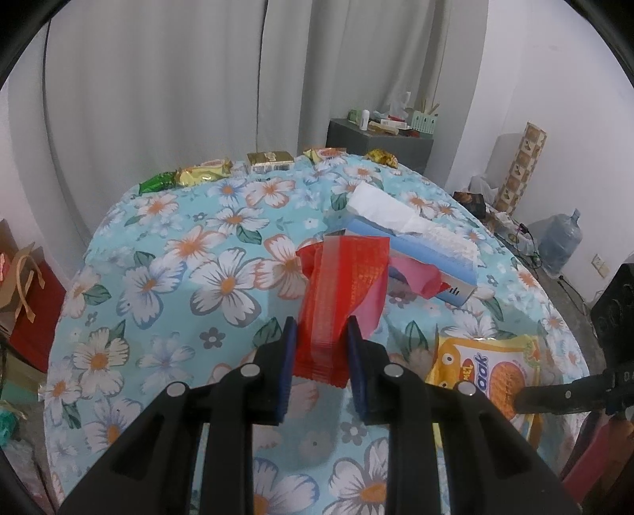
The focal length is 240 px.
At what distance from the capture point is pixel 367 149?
39.60 inches

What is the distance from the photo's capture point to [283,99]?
0.890m

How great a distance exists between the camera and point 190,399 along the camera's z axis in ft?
0.202

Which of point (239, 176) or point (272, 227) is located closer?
point (272, 227)

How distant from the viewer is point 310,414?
0.128 metres

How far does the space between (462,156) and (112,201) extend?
6.354 ft

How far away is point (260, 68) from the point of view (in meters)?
0.767

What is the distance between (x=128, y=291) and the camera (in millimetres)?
171

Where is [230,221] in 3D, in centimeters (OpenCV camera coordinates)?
(-9.6, -5.0, 25.5)

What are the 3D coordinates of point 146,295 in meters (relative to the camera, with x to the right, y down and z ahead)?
(-0.147, 0.025, 0.172)

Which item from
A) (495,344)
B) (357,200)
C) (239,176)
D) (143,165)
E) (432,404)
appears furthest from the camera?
(143,165)

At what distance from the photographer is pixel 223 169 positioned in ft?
1.127

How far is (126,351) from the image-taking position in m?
0.134

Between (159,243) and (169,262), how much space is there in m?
0.037

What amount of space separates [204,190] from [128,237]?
12.4 centimetres

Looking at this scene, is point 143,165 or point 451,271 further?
point 143,165

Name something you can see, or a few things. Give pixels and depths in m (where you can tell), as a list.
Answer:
- grey cabinet (379, 145)
- water jug (561, 242)
- floral tablecloth (159, 277): 0.187 m
- pink-red wrapper (416, 275): 0.172 m
- blue tissue box (412, 246): 0.207 m
- red plastic wrapper (337, 293): 0.121 m

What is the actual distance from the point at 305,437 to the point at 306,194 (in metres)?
0.269
